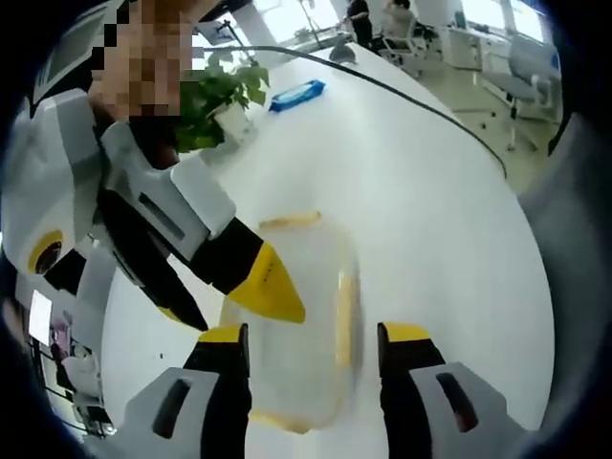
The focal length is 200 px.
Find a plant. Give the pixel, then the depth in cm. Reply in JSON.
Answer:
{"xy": [215, 96], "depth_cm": 37.8}

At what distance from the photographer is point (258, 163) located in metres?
0.404

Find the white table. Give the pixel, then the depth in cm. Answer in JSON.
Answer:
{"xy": [430, 191], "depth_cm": 22.5}

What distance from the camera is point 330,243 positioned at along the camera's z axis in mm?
243

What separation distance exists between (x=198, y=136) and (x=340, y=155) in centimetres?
38.2

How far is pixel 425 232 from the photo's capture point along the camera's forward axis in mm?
203

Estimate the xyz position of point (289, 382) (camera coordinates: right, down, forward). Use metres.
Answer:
(-0.024, 0.163, 0.170)

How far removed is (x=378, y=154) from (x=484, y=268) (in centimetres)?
22.4

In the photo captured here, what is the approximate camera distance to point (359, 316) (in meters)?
0.187

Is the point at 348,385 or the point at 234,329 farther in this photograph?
the point at 348,385

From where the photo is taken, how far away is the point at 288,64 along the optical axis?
1.122 meters

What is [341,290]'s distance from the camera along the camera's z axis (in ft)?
0.681

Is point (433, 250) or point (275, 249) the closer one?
point (433, 250)

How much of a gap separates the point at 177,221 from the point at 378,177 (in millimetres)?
259

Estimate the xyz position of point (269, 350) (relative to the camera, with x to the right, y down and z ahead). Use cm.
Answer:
(-4.9, 13.8, 19.7)

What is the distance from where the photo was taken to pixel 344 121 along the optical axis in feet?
1.230

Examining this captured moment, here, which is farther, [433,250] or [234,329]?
[433,250]

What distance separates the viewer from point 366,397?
138 millimetres

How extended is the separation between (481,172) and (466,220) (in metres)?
0.094

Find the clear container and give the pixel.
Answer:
(292, 326)
